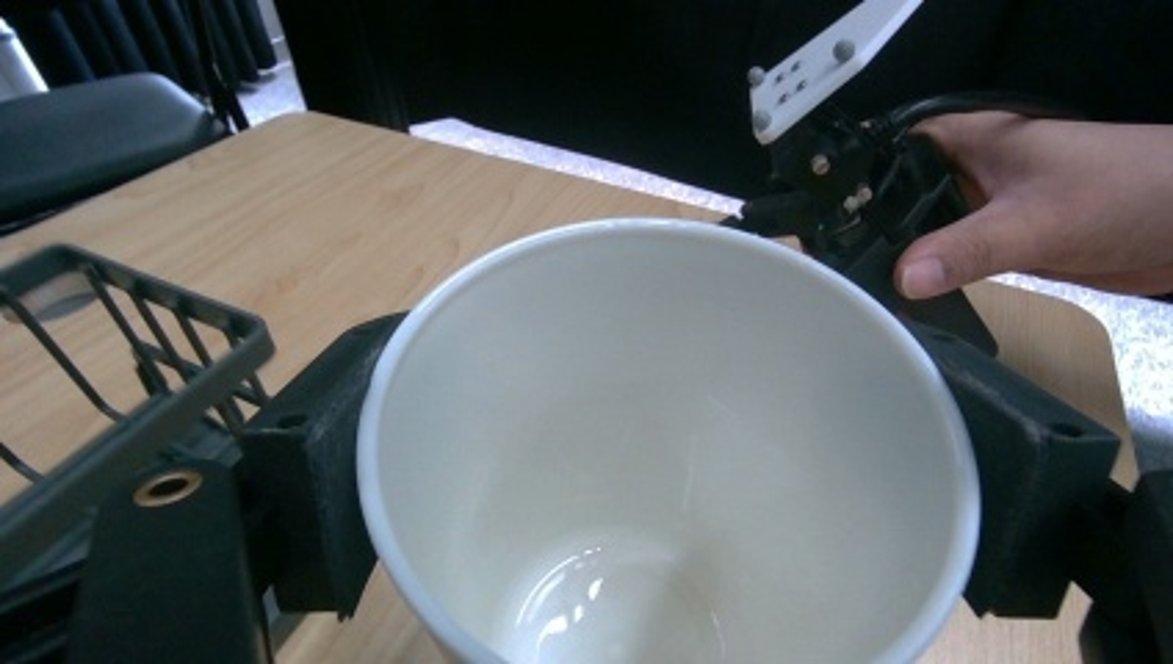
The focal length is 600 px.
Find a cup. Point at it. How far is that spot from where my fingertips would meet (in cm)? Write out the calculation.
Where the fingertips would meet: pixel (637, 372), depth ≈ 11.4 cm
Cup: pixel (665, 446), depth ≈ 11.3 cm
Forward = object depth − fingertip depth = 11.3 − 11.4 = -0.1 cm
Right of the fingertips ≈ 0.5 cm
Down from the fingertips ≈ 1.4 cm
Straight-line distance = √(forward² + right² + down²) = √((-0.1)² + 0.5² + 1.4²) = 1.5 cm
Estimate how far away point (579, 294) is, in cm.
9.1
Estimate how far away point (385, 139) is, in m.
0.47
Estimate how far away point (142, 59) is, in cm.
174.9
